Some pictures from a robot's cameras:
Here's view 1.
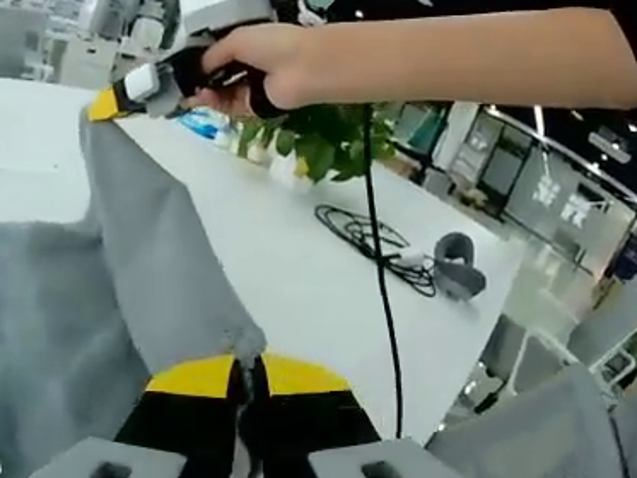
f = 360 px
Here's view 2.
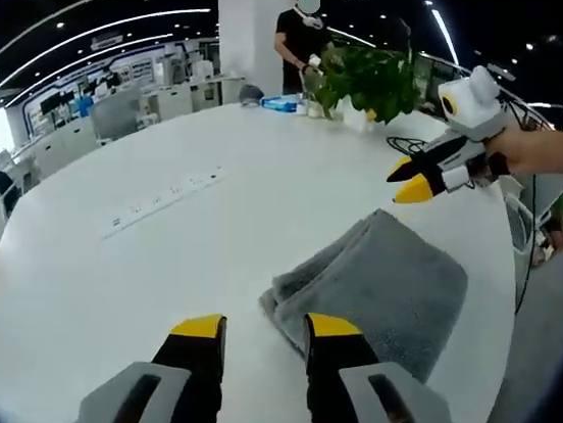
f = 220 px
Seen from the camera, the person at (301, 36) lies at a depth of 1.159 m.
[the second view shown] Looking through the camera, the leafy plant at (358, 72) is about 0.503 m away.
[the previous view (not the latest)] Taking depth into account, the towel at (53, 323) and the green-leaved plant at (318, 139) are 0.615 m apart.
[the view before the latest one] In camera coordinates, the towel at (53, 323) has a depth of 0.244 m.
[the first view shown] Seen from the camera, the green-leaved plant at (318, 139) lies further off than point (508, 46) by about 0.575 m.
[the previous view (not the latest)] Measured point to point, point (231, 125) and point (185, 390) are 0.879 m apart.
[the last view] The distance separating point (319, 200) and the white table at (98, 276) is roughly 0.355 m.
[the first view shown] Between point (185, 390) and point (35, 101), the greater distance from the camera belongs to point (35, 101).
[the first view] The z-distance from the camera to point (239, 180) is 0.765 m.
